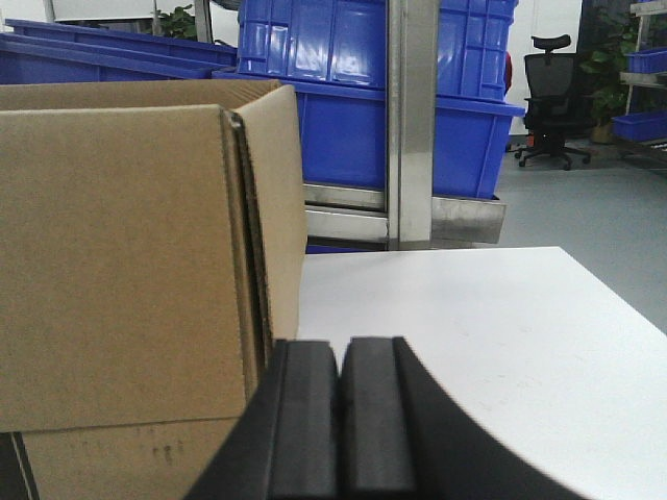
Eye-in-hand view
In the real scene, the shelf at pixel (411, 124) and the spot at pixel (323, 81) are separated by 14.2 cm, point to point.
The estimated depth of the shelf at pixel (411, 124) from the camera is 71.7 cm.
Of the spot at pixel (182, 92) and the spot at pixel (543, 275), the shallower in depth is the spot at pixel (182, 92).
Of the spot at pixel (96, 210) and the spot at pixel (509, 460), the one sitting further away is the spot at pixel (96, 210).
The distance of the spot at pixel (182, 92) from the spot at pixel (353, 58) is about 36.2 cm.
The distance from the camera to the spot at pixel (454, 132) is 78.8 cm.
